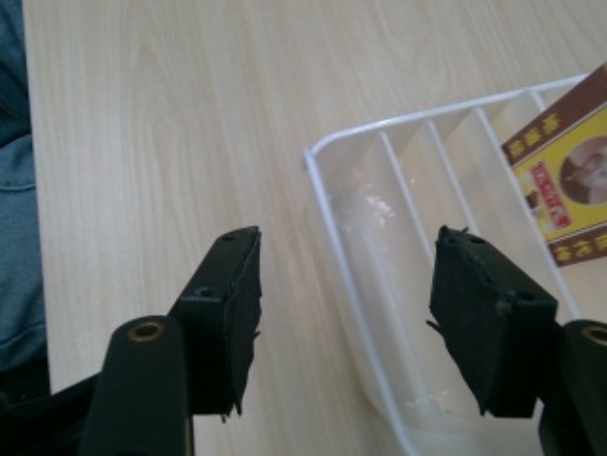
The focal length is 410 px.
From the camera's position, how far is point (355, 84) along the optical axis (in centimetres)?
26.1

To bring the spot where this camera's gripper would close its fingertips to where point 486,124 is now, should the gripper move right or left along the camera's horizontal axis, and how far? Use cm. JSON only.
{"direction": "right", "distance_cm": 7.3}

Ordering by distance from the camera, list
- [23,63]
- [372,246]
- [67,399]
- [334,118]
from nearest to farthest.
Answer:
[67,399] < [372,246] < [334,118] < [23,63]

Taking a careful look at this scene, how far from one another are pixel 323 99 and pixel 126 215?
135 mm

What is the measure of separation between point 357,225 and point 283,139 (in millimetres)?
67

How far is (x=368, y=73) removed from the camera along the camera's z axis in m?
0.27

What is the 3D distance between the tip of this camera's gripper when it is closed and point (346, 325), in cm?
11.4

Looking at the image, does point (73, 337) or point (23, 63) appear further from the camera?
point (23, 63)

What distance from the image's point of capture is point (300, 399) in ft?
0.67

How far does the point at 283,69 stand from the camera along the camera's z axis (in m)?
0.26

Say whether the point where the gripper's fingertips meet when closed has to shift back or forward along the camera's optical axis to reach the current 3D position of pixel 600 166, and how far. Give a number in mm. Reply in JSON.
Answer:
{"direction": "forward", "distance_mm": 28}

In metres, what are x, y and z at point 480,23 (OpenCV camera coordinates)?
(0.124, -0.142, 0.284)

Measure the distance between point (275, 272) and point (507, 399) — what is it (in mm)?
158

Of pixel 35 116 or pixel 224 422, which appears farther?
pixel 35 116

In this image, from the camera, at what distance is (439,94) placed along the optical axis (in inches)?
10.39

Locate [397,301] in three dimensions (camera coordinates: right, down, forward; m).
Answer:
(0.051, 0.040, 0.223)

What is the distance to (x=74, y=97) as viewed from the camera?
24.5 centimetres

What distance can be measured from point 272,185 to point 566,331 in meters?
0.19

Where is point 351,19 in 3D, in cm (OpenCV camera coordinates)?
(3.3, -14.0, 27.6)

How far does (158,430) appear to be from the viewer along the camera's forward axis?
1.93 inches

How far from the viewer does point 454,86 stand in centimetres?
26.7

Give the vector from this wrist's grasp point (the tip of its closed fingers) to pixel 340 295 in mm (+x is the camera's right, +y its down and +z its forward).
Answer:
(10, 30, 108)

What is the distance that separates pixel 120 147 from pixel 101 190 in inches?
1.10

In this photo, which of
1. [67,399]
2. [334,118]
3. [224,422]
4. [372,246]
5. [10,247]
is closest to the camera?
[67,399]

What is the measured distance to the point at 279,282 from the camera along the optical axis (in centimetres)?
22.1
